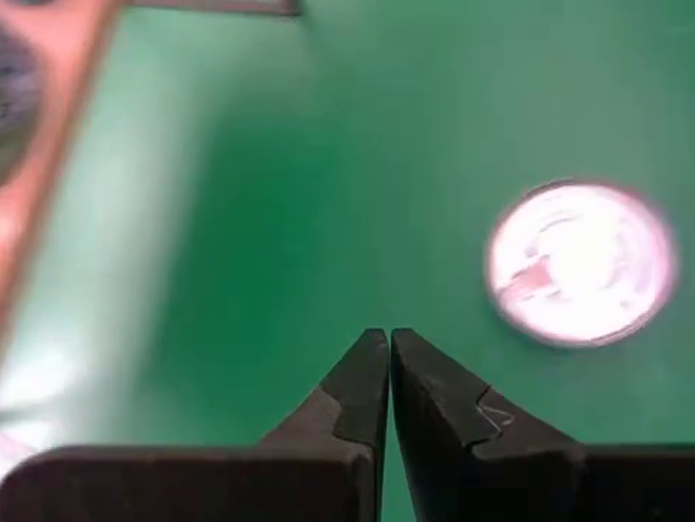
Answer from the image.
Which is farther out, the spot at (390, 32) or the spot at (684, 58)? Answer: The spot at (390, 32).
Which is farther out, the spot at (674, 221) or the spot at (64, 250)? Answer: The spot at (64, 250).
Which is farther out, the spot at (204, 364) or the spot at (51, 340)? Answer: The spot at (51, 340).
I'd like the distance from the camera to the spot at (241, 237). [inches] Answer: Around 13.2in.
